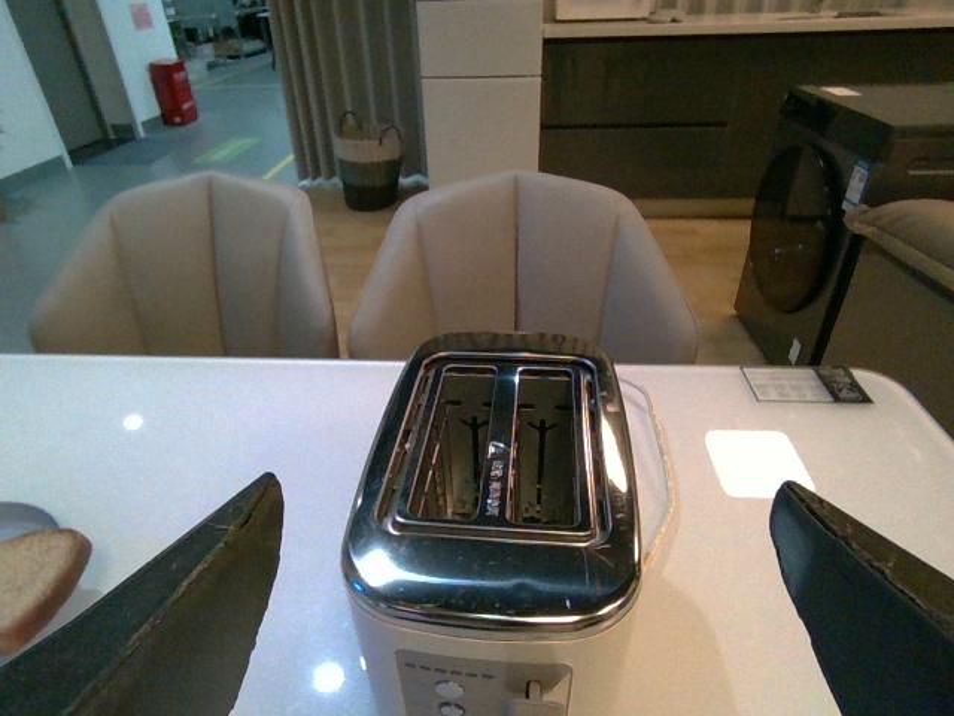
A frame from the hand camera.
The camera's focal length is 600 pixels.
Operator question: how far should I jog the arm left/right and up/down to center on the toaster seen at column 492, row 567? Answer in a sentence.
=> To line the gripper up with the toaster seen at column 492, row 567, it should move 0.1 cm to the left and 15.7 cm down.
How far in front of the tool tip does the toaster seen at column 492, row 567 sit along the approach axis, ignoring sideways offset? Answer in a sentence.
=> The remaining forward travel before the fingers are even with the toaster seen at column 492, row 567 is 12.2 cm.
